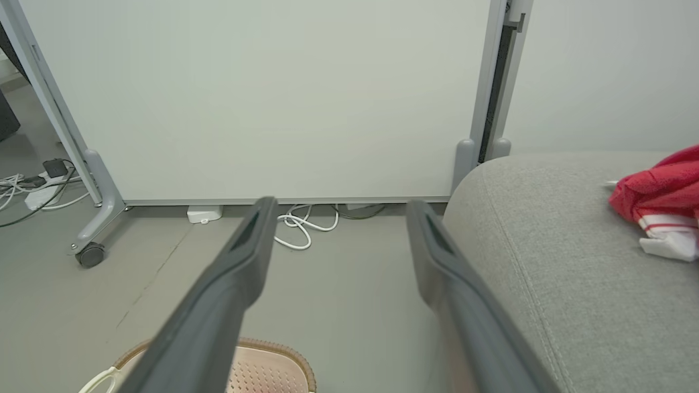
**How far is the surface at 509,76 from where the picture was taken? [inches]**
26.2

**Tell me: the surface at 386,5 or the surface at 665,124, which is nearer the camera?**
surface at 386,5

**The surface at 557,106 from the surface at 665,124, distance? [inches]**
10.1

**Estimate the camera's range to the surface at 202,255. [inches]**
32.5

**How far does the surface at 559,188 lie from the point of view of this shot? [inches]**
15.0

